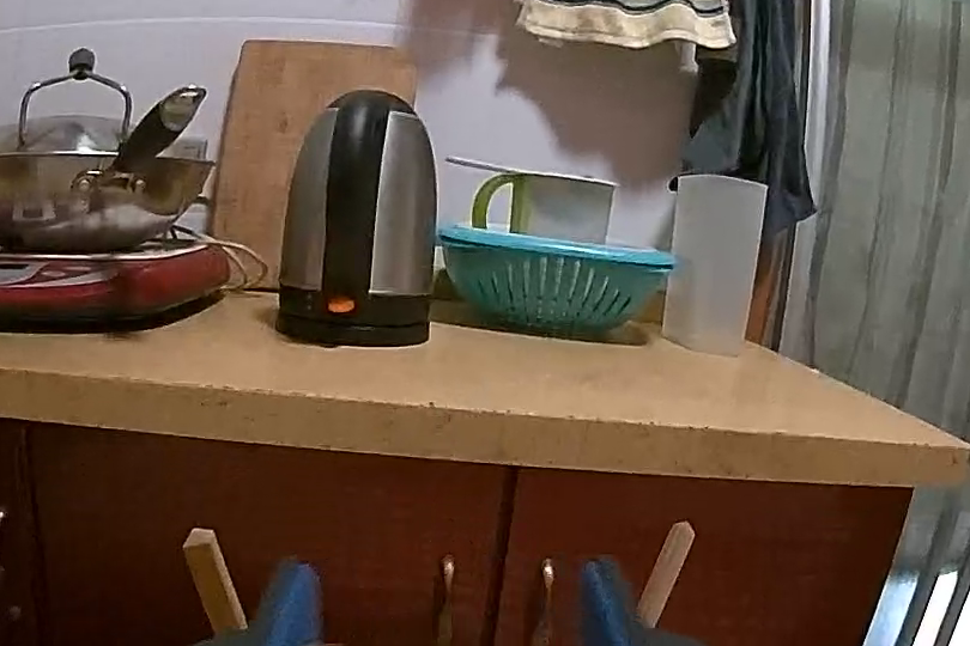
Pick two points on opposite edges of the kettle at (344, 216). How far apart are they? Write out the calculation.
True size ~ 14.1 cm
Edges: (285, 211), (436, 225)
Size in the image = sqrt((436 - 285)**2 + (225 - 211)**2) = 152 px
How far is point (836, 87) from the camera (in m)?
1.270
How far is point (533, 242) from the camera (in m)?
0.753
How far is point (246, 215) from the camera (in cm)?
95.6
